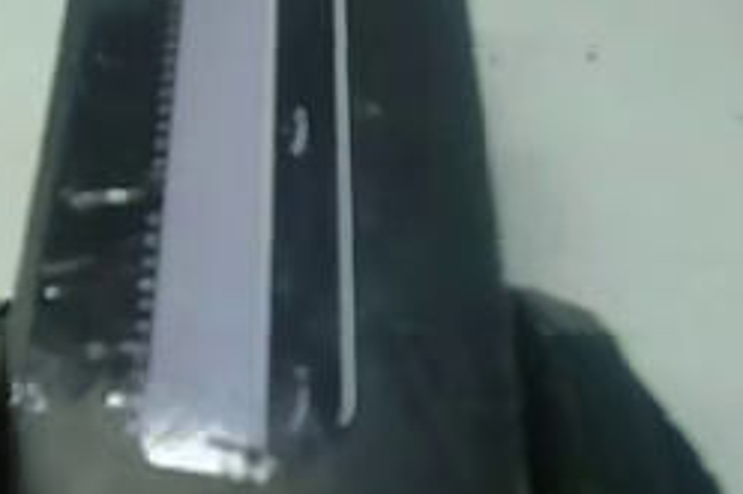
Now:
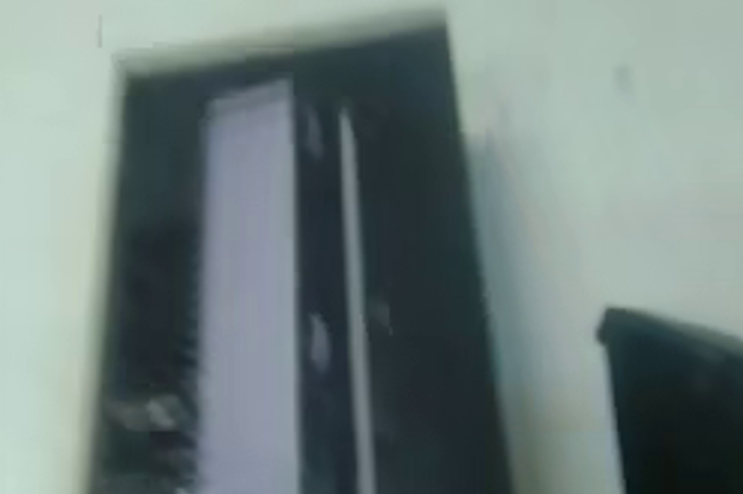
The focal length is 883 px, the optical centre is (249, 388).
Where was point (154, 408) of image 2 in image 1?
[130, 206]
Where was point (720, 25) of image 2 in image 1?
[669, 42]
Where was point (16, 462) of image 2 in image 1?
out of view
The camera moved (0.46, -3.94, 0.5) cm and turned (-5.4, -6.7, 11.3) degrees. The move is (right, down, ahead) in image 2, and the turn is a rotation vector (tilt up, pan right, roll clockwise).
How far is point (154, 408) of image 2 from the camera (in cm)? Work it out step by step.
In image 1: (130, 206)
Lens distortion: small
With the camera's turn undone = (130, 206) rotated by (5.4, 6.7, -11.3) degrees = (190, 138)
Shift in y = 138 - 408 = -270 px
Pixels from centre = 138 - 388 = -250 px
Depth = (focal length · move down - pixels from centre · move ahead) / shift = (883 · (-3.94) - (-250) · 0.5) / (-270) = (-3479.02 - (-125)) / (-270) = -3354.02 / (-270) = 12.4 cm
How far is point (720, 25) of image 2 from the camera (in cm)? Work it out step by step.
In image 1: (669, 42)
Lens distortion: small
With the camera's turn undone = (669, 42) rotated by (5.4, 6.7, -11.3) degrees = (732, -180)
Shift in y = -180 - 25 = -205 px
Pixels from centre = -180 - 388 = -568 px
Depth = (focal length · move down - pixels from centre · move ahead) / shift = (883 · (-3.94) - (-568) · 0.5) / (-205) = (-3479.02 - (-284)) / (-205) = -3195.02 / (-205) = 15.6 cm
